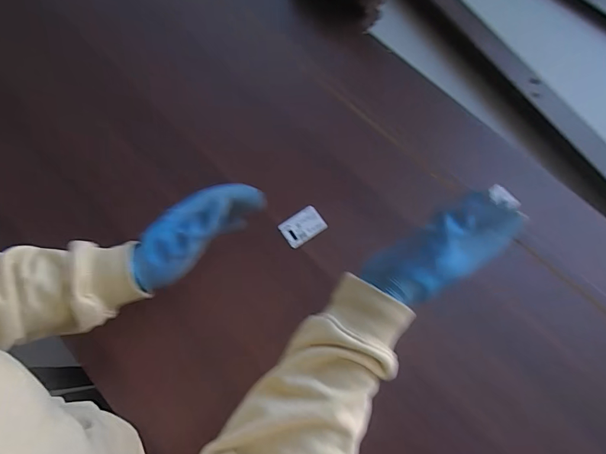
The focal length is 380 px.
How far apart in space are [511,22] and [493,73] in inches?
17.79

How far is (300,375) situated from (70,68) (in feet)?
3.390

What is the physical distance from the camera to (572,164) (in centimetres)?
76.8

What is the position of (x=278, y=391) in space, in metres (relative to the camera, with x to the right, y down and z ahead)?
(-0.020, 0.137, 0.315)

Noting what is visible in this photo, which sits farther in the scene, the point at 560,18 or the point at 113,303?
the point at 560,18

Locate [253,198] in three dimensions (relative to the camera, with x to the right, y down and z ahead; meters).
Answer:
(-0.061, -0.034, 0.463)

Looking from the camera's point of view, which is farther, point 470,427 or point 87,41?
point 87,41

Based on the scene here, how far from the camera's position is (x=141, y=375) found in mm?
527

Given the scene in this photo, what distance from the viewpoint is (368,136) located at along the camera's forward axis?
676mm

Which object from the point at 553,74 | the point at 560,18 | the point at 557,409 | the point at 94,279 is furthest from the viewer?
the point at 553,74

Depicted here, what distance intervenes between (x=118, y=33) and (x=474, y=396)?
1070 millimetres

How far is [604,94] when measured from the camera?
1139 millimetres

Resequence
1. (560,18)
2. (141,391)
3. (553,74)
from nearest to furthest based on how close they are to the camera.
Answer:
(141,391) < (560,18) < (553,74)

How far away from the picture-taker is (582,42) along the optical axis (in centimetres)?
107.0

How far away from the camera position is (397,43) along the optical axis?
0.780 meters

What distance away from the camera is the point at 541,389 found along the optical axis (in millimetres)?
466

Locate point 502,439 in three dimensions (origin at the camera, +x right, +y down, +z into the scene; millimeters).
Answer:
(241, 257, 455)

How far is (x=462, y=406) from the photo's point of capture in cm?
46.8

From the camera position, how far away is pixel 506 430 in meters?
0.456

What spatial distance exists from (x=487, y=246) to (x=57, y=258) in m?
0.414

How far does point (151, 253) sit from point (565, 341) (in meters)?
0.525

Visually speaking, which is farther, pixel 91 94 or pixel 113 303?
pixel 91 94

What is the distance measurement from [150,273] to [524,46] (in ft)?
4.038
